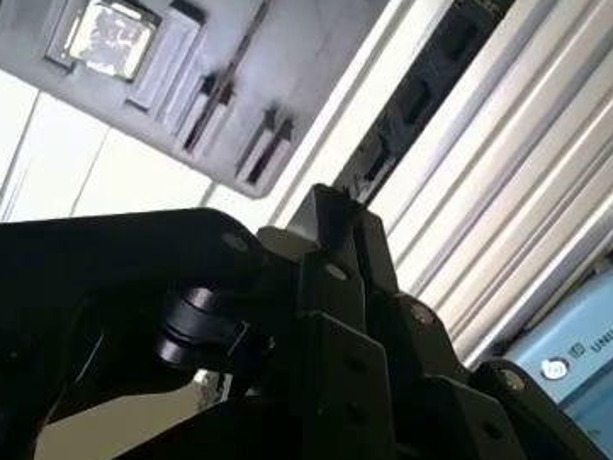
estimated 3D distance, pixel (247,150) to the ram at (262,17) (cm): 6.7
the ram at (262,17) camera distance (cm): 32.8
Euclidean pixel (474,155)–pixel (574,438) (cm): 28.2
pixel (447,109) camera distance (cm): 35.9
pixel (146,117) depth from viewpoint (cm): 34.6
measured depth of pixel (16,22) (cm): 32.8
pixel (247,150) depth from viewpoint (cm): 35.4
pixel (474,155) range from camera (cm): 37.0
